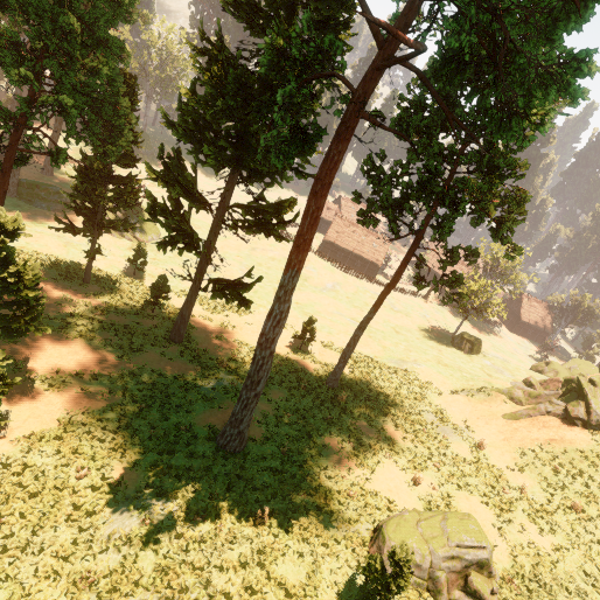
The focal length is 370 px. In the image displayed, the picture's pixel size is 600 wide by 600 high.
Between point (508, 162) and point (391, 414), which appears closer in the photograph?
point (508, 162)

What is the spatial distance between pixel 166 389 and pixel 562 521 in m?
24.5

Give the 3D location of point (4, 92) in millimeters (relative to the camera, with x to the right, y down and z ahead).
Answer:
(-51797, -36639, 68987)

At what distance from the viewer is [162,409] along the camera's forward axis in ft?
72.6

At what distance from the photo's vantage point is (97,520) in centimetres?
1510

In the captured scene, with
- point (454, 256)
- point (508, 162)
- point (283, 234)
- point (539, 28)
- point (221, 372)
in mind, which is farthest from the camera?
point (283, 234)

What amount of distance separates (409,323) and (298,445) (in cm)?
3614

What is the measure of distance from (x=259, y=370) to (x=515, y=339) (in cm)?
7159

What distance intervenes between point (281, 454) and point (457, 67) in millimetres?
22181

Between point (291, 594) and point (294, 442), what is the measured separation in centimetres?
926

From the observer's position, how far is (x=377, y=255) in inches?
2855

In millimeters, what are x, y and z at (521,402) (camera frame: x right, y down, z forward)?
(19452, 8937, 31613)

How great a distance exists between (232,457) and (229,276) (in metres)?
27.9

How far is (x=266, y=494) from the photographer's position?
59.4 feet

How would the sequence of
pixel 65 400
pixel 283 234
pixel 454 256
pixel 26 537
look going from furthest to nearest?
pixel 283 234, pixel 454 256, pixel 65 400, pixel 26 537

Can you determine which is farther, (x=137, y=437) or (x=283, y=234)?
(x=283, y=234)

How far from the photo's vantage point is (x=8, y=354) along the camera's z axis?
70.8ft

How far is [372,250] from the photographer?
72.6 metres

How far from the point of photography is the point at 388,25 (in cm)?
970

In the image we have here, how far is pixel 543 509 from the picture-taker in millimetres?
21355

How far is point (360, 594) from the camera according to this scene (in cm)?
1447

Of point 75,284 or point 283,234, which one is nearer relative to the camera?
point 75,284

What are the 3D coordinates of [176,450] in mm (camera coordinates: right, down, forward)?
(-6037, 7430, 19424)
